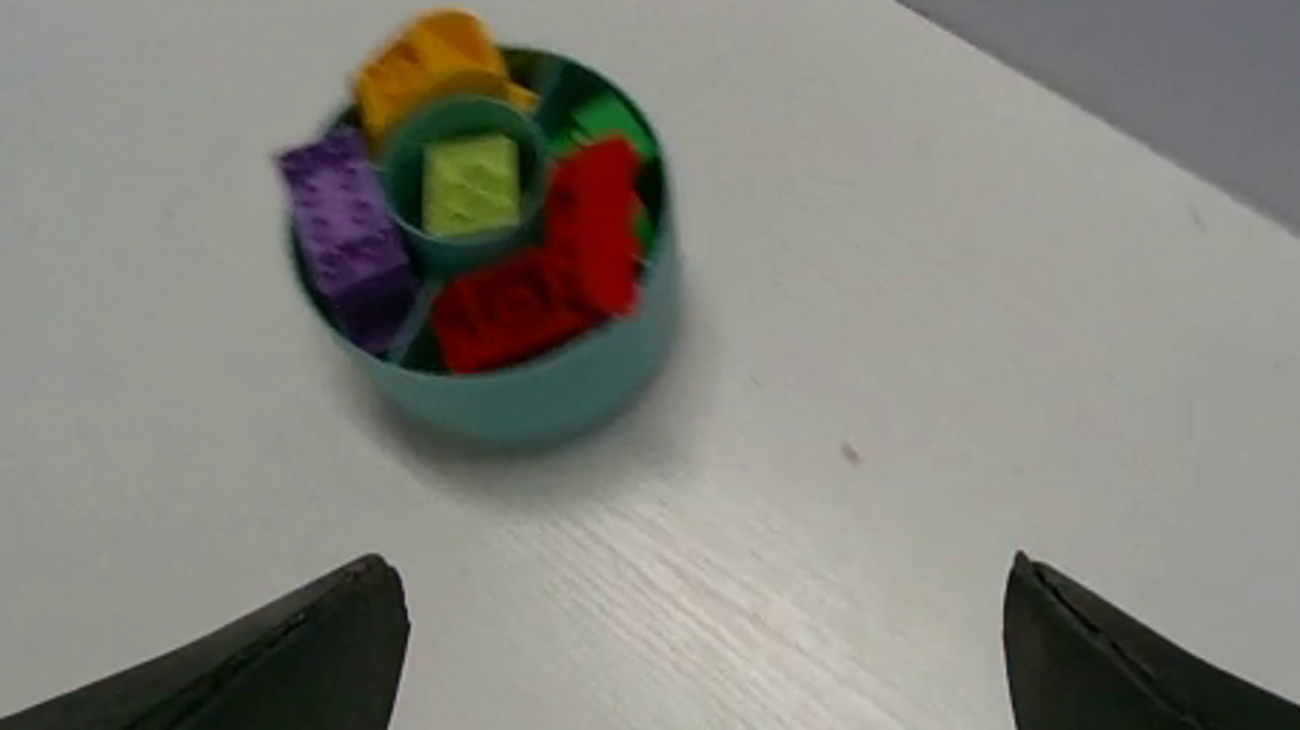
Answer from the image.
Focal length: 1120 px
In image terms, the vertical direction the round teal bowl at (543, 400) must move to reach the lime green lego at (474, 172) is up.
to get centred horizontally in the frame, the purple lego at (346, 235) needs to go right.
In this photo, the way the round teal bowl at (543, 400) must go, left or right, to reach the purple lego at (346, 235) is left.
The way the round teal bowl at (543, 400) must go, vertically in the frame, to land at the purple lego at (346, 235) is up.
